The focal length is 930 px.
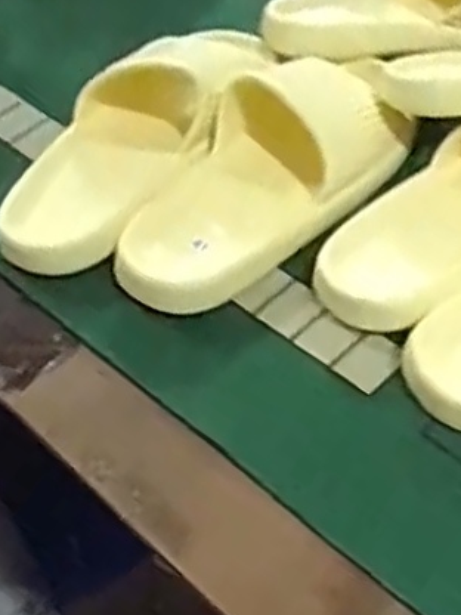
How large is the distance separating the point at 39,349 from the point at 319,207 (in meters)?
0.20

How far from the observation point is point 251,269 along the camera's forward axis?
22.98 inches

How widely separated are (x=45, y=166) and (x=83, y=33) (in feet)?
0.64

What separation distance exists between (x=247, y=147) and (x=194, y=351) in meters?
0.15

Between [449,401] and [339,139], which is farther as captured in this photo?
[339,139]

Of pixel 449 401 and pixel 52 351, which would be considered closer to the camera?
pixel 449 401

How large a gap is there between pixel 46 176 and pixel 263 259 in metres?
0.16

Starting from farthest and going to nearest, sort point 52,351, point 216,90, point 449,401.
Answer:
point 216,90 > point 52,351 > point 449,401

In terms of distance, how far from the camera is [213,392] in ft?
1.80

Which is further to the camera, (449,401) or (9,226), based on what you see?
(9,226)

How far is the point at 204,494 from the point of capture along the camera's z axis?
1.681ft

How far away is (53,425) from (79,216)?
144mm

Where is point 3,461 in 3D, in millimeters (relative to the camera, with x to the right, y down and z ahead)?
(-272, 186, 1111)

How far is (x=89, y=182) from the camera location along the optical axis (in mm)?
622

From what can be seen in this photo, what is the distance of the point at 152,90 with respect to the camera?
63.3 cm

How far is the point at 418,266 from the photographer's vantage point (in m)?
0.55

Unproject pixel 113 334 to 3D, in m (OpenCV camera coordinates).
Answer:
(-0.071, 0.017, 0.567)

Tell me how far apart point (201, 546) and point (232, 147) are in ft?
0.91

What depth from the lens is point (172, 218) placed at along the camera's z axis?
60.1 centimetres

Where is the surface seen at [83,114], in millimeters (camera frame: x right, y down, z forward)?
(-100, -130, 652)

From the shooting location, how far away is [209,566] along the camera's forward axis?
48.0 cm

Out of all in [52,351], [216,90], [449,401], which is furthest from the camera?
[216,90]

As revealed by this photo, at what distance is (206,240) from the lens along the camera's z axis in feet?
1.94
